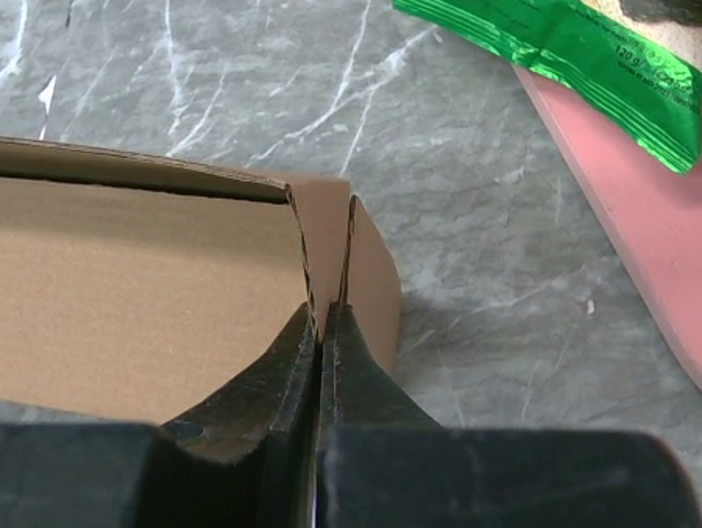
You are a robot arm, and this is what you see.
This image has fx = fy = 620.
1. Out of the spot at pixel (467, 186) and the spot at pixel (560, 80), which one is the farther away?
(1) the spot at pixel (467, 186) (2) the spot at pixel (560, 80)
1
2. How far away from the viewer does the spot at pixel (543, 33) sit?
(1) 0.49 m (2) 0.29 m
2
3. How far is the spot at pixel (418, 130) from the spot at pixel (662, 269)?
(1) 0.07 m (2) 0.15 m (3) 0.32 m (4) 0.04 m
2
